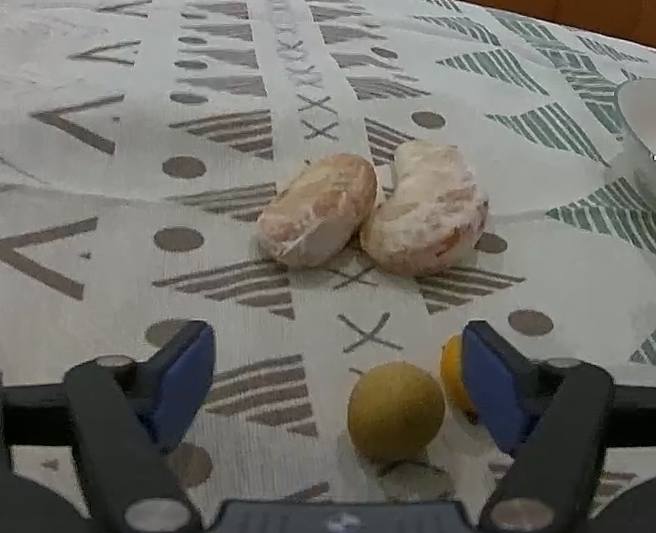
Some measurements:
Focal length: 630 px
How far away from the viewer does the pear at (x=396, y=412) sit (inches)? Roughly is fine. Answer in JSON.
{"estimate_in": 6}
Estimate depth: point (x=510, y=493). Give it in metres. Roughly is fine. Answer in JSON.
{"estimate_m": 0.07}
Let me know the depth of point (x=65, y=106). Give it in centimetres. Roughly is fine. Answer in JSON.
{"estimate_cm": 27}
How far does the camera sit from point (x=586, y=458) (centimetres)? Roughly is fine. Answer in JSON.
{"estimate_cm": 7}
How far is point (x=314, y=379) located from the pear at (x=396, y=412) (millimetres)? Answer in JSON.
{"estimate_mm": 35}
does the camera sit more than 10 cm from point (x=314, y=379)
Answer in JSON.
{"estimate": true}
